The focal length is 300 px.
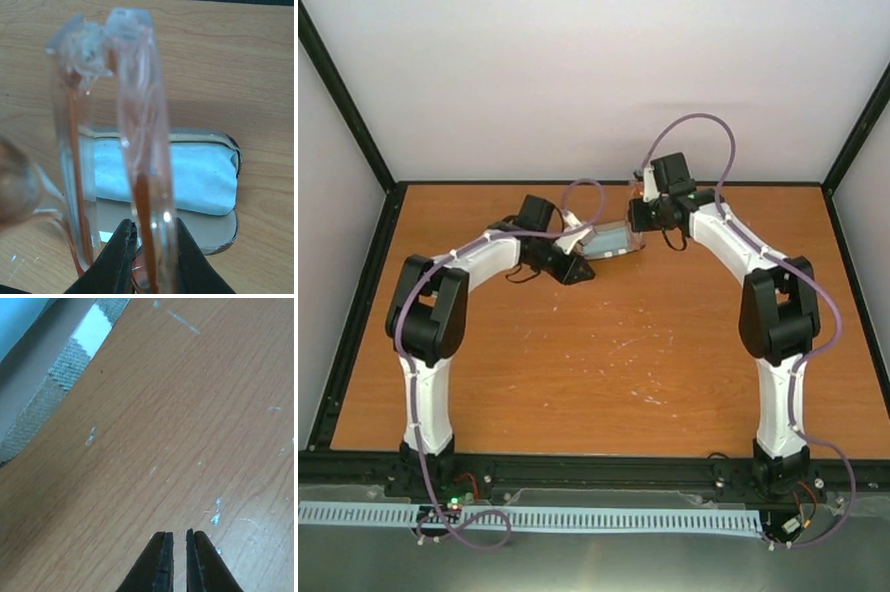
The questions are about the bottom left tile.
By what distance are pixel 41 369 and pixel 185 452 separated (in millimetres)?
87

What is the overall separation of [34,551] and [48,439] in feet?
0.16

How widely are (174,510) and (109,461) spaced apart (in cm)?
4.2

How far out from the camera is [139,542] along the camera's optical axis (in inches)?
5.82

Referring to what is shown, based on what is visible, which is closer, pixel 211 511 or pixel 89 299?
pixel 89 299

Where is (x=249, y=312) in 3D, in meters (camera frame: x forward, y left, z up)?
(0.201, -0.072, 0.093)

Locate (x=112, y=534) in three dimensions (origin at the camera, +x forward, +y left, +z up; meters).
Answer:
(0.145, 0.016, -0.042)

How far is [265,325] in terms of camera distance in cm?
20.3

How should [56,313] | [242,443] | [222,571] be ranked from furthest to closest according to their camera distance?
1. [242,443]
2. [56,313]
3. [222,571]

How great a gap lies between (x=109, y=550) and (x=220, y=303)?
0.17 m

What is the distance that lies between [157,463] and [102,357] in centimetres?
6.3

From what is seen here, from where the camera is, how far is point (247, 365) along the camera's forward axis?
0.626ft

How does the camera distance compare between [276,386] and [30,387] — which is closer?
[30,387]

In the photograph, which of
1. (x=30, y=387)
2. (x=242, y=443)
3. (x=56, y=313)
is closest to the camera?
(x=30, y=387)

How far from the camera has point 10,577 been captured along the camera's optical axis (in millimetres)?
129

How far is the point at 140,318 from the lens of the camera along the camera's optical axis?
0.565ft

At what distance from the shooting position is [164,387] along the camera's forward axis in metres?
0.17

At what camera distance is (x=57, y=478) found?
142 millimetres

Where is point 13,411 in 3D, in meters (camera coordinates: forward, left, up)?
(0.098, 0.042, 0.011)

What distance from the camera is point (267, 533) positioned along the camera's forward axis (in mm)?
171

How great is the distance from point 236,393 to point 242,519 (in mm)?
77

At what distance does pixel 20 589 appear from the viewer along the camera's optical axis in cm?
12.9

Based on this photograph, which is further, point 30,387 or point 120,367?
point 120,367
